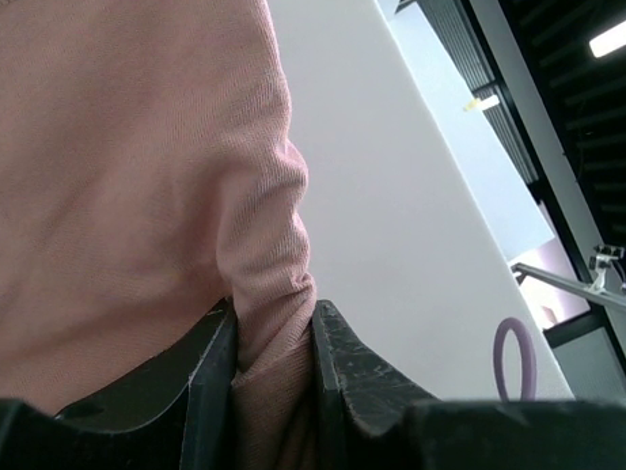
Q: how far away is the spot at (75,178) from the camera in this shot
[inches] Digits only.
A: 5.7
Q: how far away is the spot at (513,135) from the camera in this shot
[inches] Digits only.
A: 144.2
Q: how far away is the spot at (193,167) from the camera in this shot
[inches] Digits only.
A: 5.1
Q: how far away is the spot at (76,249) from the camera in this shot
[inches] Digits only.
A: 5.7
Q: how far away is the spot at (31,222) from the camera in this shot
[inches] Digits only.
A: 5.8
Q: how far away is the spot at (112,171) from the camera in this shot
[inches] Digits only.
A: 5.6
